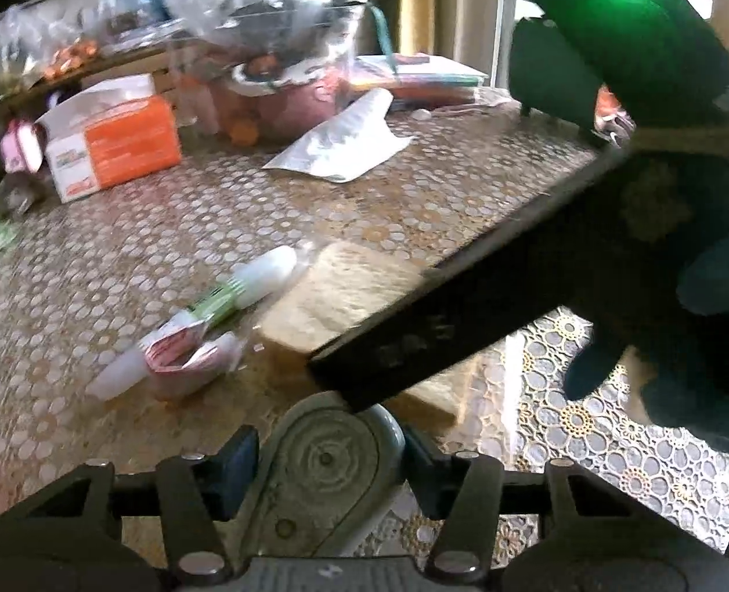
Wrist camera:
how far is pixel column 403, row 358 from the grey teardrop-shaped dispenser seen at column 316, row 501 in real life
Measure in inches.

Measured point to point, the grey teardrop-shaped dispenser seen at column 316, row 501 and pixel column 403, row 358 are 2.1 inches apart.

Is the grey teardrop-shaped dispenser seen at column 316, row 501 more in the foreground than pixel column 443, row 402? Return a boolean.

true

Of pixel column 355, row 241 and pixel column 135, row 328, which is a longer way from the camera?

When pixel column 355, row 241 and pixel column 135, row 328 are compared by camera distance, the farther is pixel column 355, row 241.

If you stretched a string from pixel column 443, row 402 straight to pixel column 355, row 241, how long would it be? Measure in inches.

The actual distance between pixel column 443, row 402 and pixel column 355, row 241 is close to 6.3 inches.

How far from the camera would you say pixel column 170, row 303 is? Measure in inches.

Relative to the camera, pixel column 170, row 303 sits at a depth of 9.8 inches.

